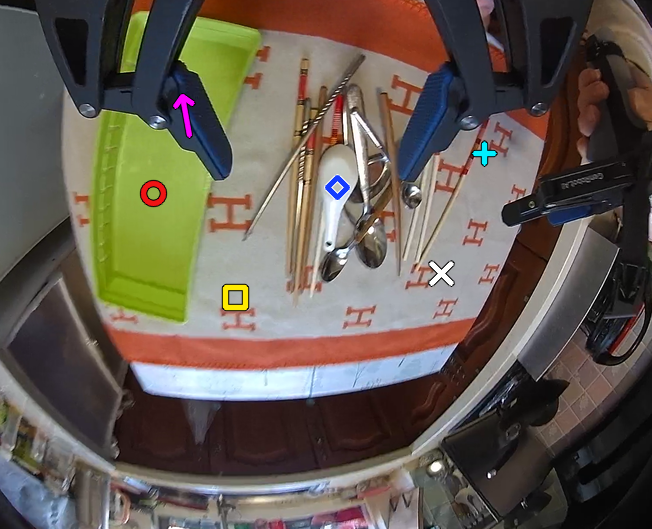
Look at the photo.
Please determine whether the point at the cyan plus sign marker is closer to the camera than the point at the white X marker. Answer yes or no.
yes
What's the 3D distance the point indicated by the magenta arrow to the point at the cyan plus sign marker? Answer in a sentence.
In the real scene, the point indicated by the magenta arrow and the point at the cyan plus sign marker are separated by 0.365 metres, point to point.
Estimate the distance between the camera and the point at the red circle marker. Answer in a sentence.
The range from the camera to the point at the red circle marker is 0.221 metres.
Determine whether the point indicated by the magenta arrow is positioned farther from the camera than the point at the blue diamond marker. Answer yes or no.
no
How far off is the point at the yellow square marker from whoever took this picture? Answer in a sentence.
From the viewpoint of this photo, the point at the yellow square marker is 0.315 metres away.
